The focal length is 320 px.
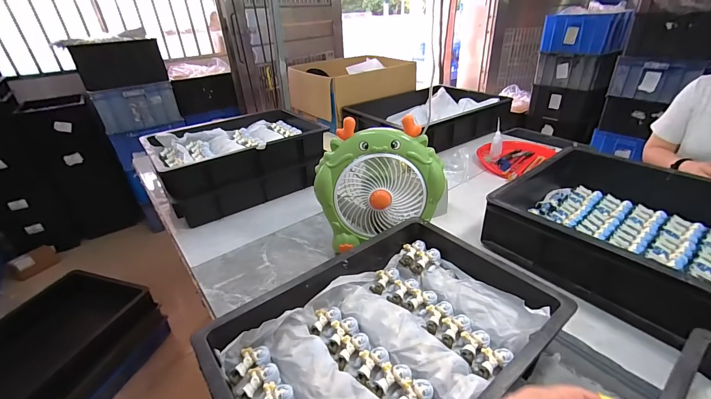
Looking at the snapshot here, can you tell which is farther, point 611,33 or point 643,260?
point 611,33

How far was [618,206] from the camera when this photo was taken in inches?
29.50

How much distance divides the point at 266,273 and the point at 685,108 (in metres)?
1.247

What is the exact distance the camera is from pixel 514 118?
7.855 ft

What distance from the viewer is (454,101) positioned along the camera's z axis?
141.1cm

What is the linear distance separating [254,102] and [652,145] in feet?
7.036

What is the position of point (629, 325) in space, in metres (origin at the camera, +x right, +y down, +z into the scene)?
(0.444, 0.205, 0.526)

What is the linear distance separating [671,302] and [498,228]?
0.279 metres

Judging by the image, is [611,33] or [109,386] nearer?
[109,386]

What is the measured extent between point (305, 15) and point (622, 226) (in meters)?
2.494

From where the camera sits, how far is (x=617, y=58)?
172.9 centimetres

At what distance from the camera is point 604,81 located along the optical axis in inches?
72.93

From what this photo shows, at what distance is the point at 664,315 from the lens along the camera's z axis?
1.582ft

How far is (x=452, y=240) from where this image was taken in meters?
0.610

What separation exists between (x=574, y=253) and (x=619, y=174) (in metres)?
0.348

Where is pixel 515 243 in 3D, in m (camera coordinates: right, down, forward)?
(0.324, 0.090, 0.658)

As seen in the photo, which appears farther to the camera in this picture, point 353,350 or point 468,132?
point 468,132

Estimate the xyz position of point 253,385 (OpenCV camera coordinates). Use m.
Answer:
(-0.140, 0.255, 0.444)

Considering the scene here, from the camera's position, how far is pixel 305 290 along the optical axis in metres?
0.520

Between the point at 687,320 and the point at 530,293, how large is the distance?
20.4 cm

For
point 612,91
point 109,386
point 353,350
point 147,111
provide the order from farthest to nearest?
point 147,111
point 612,91
point 109,386
point 353,350

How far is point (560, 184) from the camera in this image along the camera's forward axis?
0.862 metres

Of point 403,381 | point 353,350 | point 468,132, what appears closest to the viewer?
point 403,381
